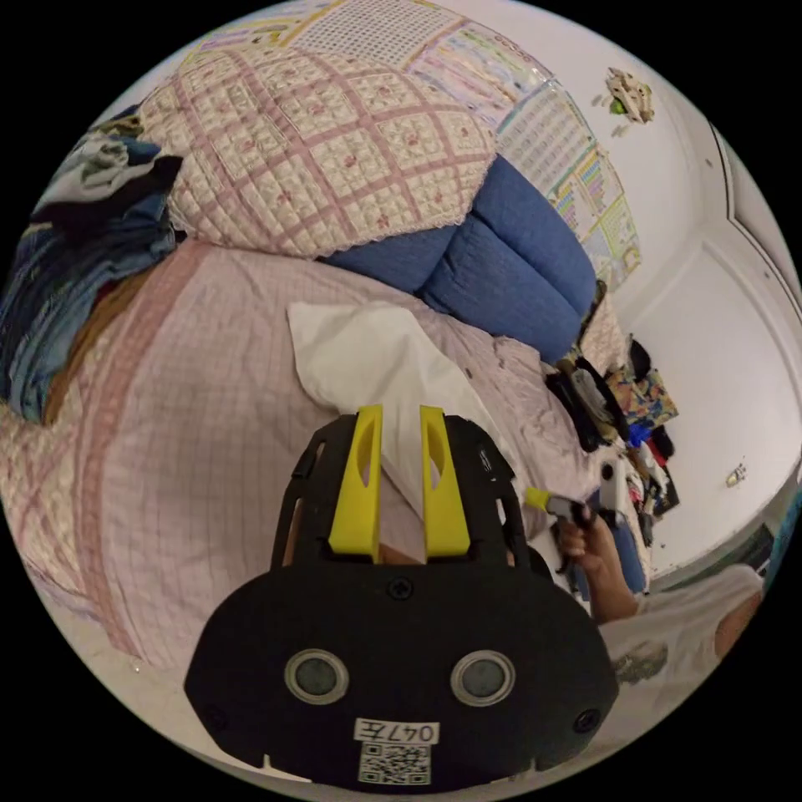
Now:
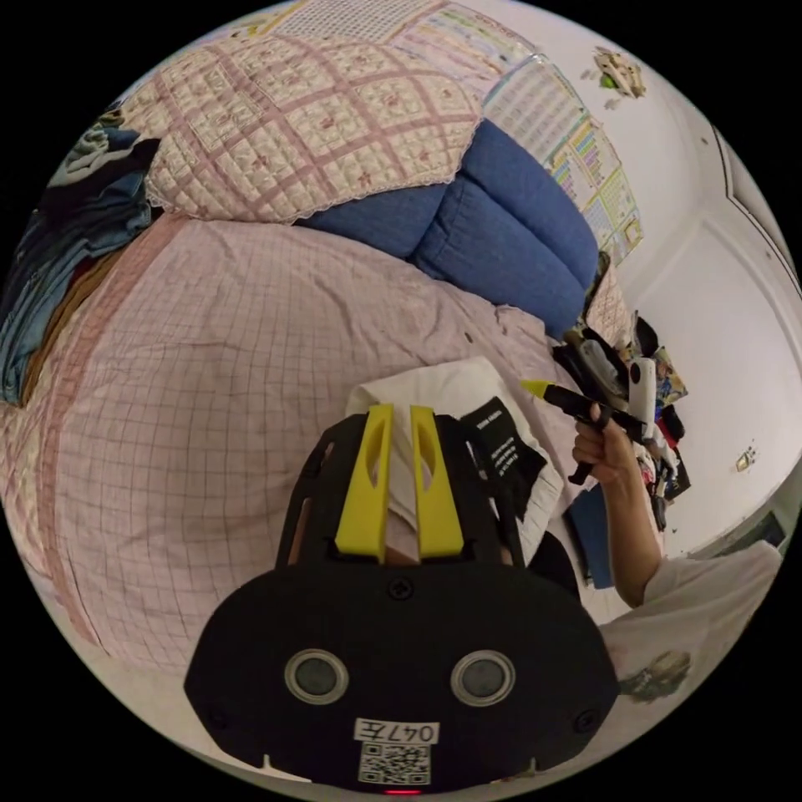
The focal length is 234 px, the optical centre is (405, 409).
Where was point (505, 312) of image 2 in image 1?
[502, 343]
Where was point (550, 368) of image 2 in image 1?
[542, 397]
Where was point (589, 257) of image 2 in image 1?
[586, 289]
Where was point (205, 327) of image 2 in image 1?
[244, 370]
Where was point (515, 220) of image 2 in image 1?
[518, 256]
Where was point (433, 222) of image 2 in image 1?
[442, 260]
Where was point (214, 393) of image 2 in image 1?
[261, 434]
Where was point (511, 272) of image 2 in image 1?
[511, 307]
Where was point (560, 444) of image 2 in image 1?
[548, 470]
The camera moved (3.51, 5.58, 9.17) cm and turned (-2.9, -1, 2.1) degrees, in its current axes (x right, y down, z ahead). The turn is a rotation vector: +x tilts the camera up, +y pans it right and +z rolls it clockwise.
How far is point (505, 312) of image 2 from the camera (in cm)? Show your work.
In image 1: (502, 343)
Lens distortion: too large to triangulate
Depth ≈ 109.7 cm
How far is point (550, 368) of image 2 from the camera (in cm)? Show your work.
In image 1: (542, 397)
Lens distortion: too large to triangulate
Depth ≈ 110.5 cm
